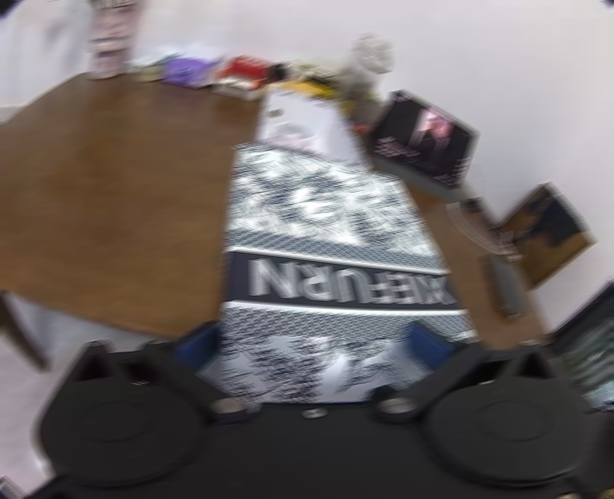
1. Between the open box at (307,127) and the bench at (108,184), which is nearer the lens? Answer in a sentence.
In this photo, of the bench at (108,184) and the open box at (307,127), the one closer to the camera is the bench.
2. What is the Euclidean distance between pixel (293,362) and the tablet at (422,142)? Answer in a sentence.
The straight-line distance between pixel (293,362) and the tablet at (422,142) is 28.4 inches.
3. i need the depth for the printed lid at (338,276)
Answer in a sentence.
From the lens, the printed lid at (338,276) is about 6.1 inches away.
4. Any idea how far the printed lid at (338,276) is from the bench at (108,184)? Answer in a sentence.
The straight-line distance between the printed lid at (338,276) and the bench at (108,184) is 14.3 inches.
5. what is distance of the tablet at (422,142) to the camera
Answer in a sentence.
Along the camera's viewing axis, the tablet at (422,142) is 26.9 inches out.
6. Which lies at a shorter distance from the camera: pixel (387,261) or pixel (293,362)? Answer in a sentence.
Between pixel (387,261) and pixel (293,362), the one more in the foreground is pixel (293,362).
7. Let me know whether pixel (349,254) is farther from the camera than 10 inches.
no
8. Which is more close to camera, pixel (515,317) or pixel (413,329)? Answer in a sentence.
Of the two, pixel (515,317) and pixel (413,329), the one nearest the camera is pixel (413,329).
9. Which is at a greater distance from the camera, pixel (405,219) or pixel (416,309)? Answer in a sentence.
Out of pixel (405,219) and pixel (416,309), the one further from the camera is pixel (405,219).
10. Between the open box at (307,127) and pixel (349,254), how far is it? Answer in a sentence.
The real-world distance between pixel (349,254) and the open box at (307,127) is approximately 19.4 inches.
